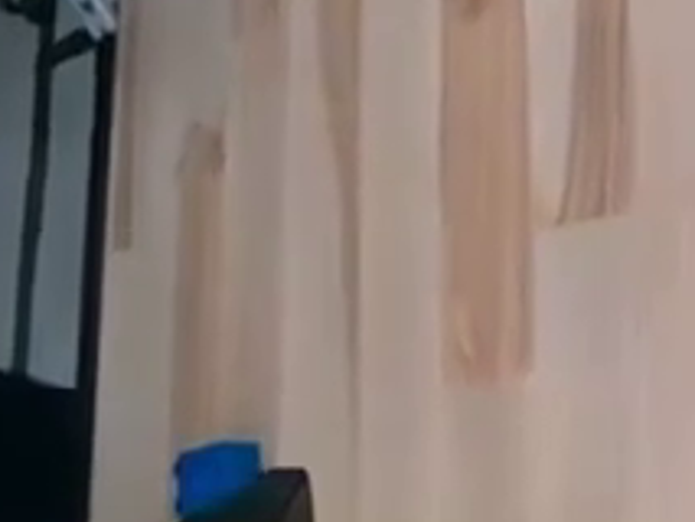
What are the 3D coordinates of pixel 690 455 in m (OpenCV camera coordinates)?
(0.105, 0.059, 0.312)

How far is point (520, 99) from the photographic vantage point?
39.2 cm

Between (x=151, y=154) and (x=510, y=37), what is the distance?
0.231 meters

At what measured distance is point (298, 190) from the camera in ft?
1.562

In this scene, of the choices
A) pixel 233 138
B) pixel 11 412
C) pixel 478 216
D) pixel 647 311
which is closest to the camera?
pixel 647 311

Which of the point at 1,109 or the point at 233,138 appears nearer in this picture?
the point at 233,138

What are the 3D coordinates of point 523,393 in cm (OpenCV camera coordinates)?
(6.2, 4.6, 36.3)

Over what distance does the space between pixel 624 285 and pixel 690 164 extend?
0.044 meters

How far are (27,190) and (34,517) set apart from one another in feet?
7.356

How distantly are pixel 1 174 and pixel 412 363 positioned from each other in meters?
2.592

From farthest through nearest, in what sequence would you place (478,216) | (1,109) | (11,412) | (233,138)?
(1,109)
(11,412)
(233,138)
(478,216)

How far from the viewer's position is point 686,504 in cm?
30.9

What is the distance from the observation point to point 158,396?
0.521m

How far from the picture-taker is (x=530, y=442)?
0.357 meters

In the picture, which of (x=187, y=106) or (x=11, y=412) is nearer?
(x=187, y=106)

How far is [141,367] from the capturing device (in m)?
0.535

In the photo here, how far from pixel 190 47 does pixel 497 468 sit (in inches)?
11.55

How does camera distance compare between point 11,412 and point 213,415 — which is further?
point 11,412

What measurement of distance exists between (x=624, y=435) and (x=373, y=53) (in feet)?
0.676

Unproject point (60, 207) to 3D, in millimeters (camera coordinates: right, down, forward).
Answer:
(-639, -116, 2571)

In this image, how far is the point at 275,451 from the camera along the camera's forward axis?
1.485ft

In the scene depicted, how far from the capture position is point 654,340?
1.081ft

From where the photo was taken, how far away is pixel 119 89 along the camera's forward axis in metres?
0.605
